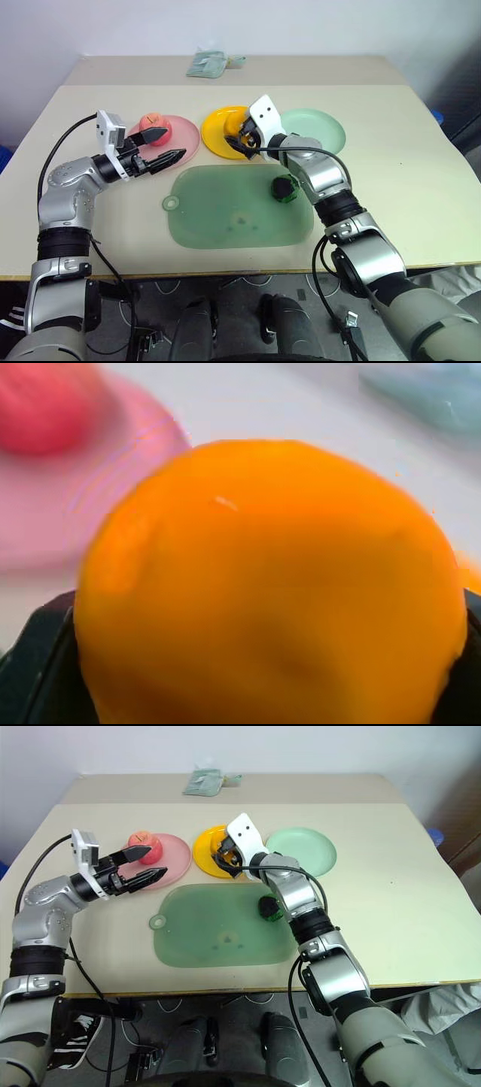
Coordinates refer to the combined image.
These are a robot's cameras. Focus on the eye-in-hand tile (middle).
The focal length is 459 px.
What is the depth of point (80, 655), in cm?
6.9
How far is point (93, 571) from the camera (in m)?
0.068
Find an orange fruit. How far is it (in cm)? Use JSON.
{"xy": [270, 631], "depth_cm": 5.8}
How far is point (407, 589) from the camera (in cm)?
6.4
